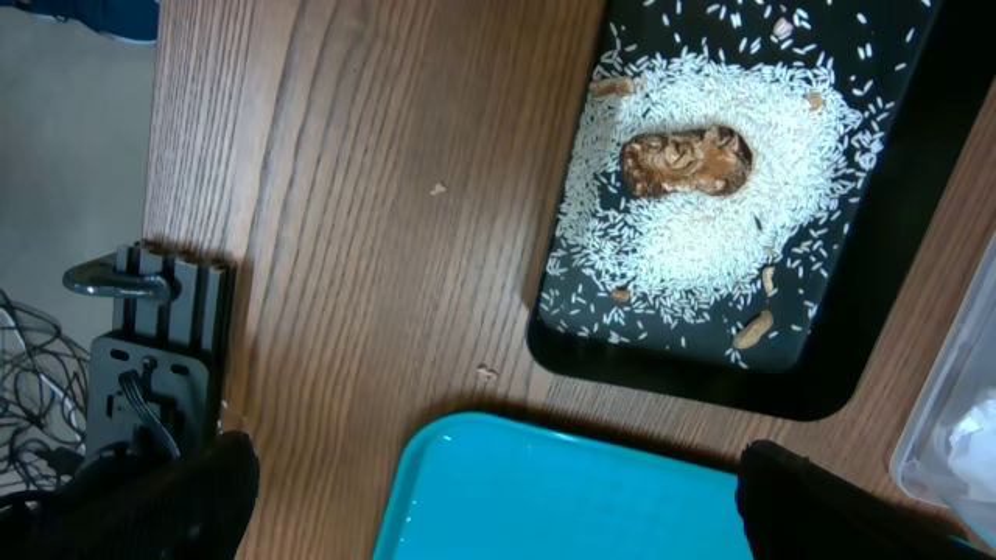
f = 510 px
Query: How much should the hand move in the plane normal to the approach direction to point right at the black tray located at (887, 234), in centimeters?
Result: Right 21.6 centimeters / down 2.6 centimeters
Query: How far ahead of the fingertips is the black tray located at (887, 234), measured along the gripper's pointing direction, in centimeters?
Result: 19.1 centimeters
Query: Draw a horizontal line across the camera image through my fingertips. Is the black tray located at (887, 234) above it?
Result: Yes
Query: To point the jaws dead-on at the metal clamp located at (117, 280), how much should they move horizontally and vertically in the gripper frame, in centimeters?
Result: Left 21.5 centimeters / down 5.1 centimeters
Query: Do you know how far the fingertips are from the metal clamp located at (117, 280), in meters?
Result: 0.286 meters
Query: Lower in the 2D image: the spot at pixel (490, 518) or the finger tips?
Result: The spot at pixel (490, 518)
